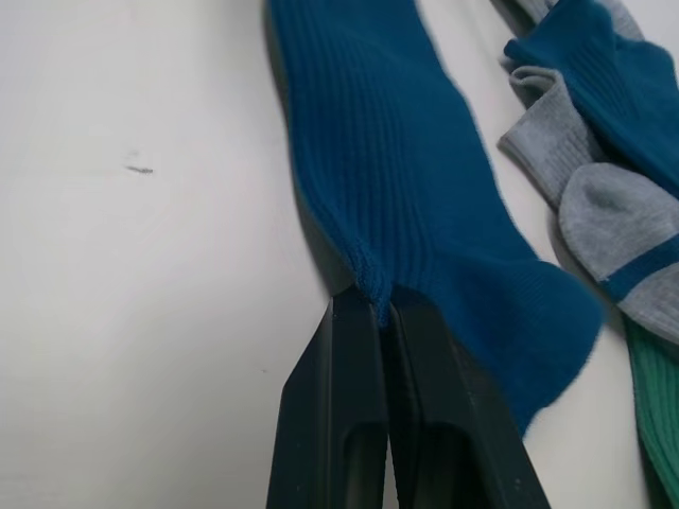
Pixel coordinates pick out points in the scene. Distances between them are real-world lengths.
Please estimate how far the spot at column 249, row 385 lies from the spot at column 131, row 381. 2.4 cm
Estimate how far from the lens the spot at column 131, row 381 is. 8.1 cm
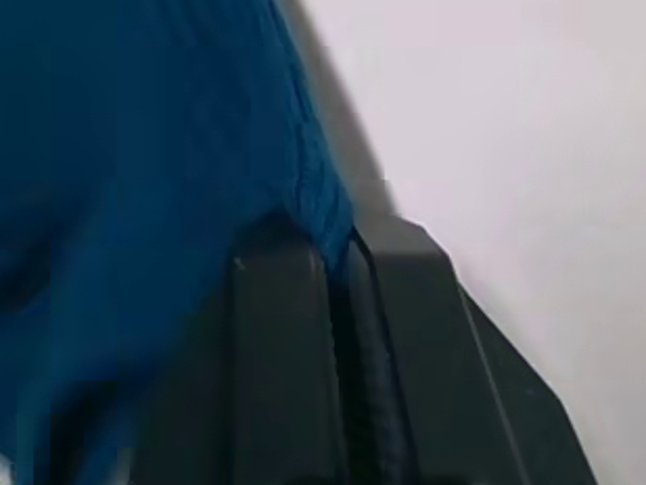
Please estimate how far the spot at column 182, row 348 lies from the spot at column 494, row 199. 5.9 cm
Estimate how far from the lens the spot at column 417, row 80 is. 12.1 cm
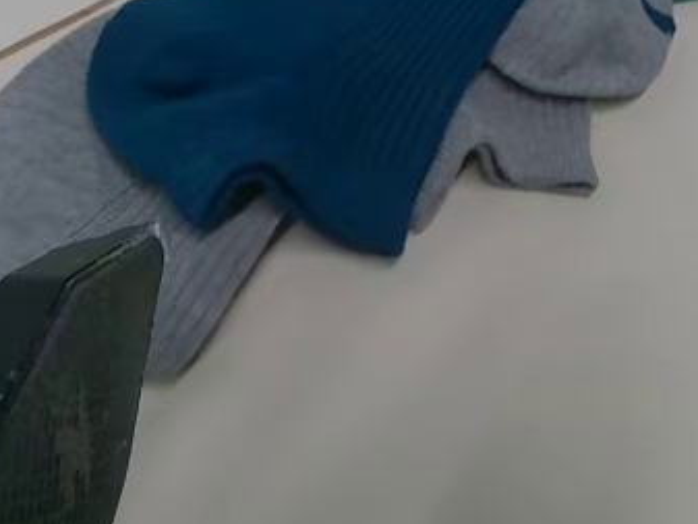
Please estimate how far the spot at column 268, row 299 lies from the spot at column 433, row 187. 5.0 cm
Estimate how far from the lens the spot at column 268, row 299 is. 19.6 cm
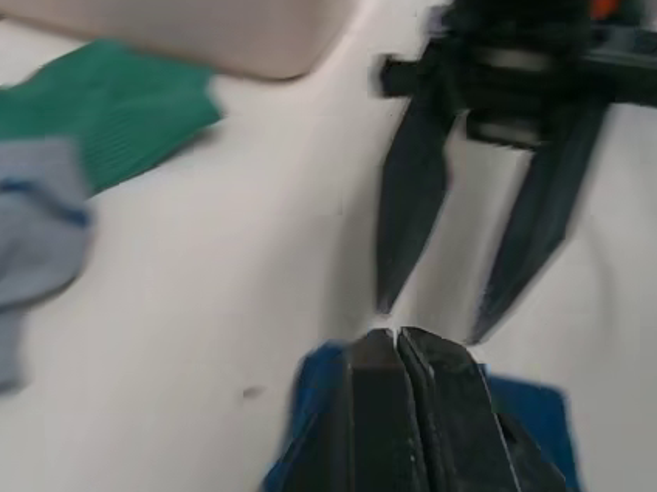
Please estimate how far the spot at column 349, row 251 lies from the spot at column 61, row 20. 21.3 cm
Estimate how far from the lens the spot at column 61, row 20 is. 33.6 cm
